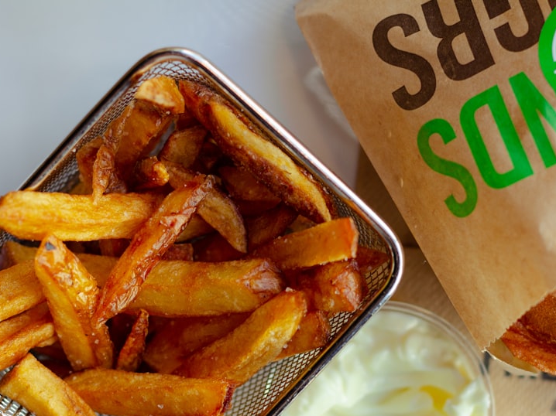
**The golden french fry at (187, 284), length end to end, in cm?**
about 7.8 cm

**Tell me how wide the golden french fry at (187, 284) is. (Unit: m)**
about 0.015 m

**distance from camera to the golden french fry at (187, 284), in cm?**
about 28.0 cm

